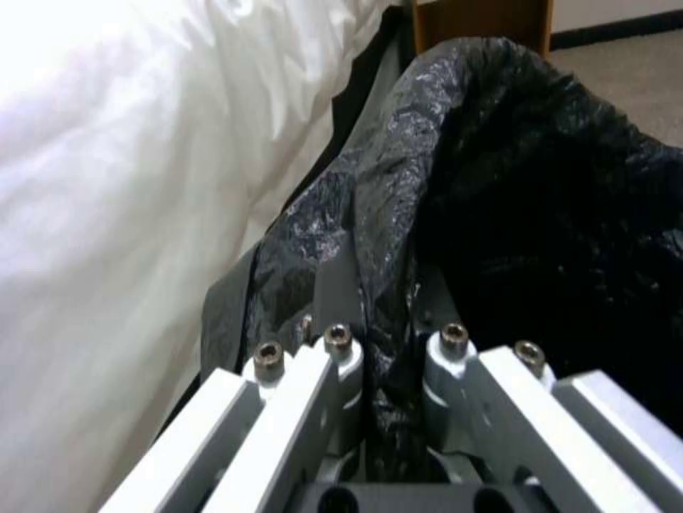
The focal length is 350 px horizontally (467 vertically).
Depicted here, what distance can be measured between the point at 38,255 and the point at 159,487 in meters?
0.23

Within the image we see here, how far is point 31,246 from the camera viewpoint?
0.715ft

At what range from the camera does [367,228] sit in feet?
0.38

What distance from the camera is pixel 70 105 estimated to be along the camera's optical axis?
0.810ft

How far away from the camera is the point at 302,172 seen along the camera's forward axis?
0.52 m

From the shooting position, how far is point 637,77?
108.6 centimetres

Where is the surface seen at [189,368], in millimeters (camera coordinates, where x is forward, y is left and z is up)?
(344, 150, -86)

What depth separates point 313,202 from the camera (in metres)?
0.16

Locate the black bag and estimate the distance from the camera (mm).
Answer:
(541, 185), 168 mm

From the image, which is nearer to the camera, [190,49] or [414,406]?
[414,406]

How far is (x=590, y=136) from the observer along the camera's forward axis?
0.16 metres

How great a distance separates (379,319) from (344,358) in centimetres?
1.4

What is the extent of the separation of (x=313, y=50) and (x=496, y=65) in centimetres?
41.1

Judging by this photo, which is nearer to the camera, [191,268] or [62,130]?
[62,130]

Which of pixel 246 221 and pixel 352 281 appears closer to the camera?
pixel 352 281

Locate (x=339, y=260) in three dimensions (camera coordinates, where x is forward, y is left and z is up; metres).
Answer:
(0.126, 0.000, -0.002)

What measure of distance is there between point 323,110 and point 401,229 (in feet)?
1.53

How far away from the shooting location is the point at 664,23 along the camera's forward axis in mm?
1174
